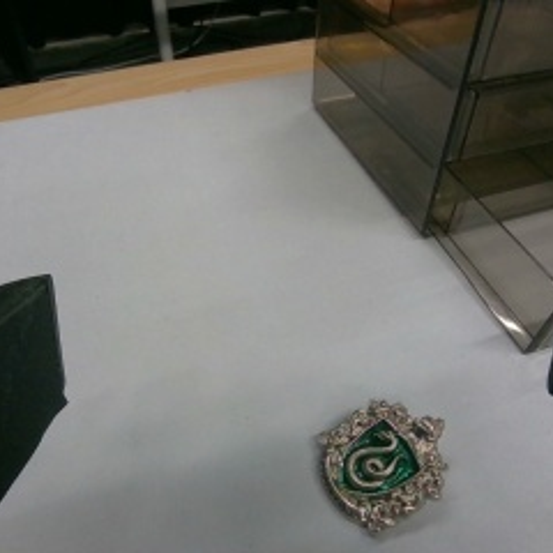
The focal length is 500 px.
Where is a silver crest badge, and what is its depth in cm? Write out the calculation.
Pixel: (385, 466)
Edge pixels: (332, 494), (444, 425)
Apparent size = √((444 - 332)² + (494 - 425)²) = 132 px
Real size ≈ 3.9 cm
Distance = focal length × real size / apparent size = 500 × 3.9 / 132 = 14.8 cm
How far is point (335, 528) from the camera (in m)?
0.145
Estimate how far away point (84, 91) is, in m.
0.373
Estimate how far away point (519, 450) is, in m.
0.159
